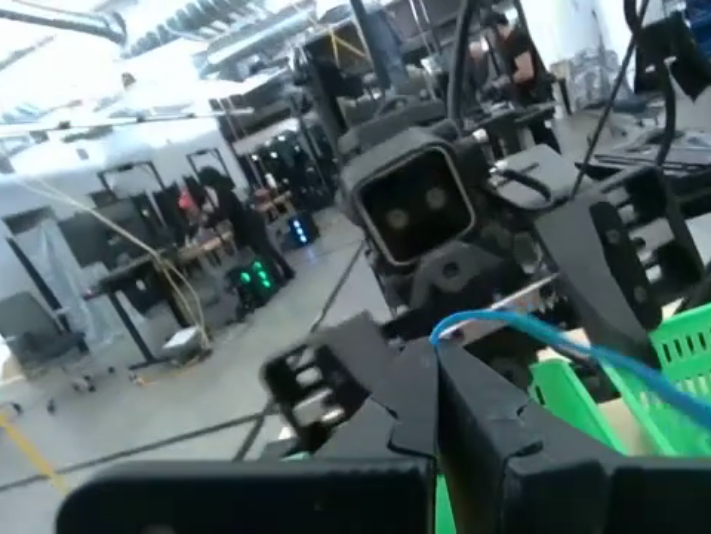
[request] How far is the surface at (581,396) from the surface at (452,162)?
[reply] 0.14 m.
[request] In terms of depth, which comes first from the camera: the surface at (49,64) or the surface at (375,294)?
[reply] The surface at (375,294).
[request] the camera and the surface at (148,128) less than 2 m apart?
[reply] Nope.
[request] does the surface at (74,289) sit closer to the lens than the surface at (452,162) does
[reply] Nope.
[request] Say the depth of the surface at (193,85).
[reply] 5.31 m.
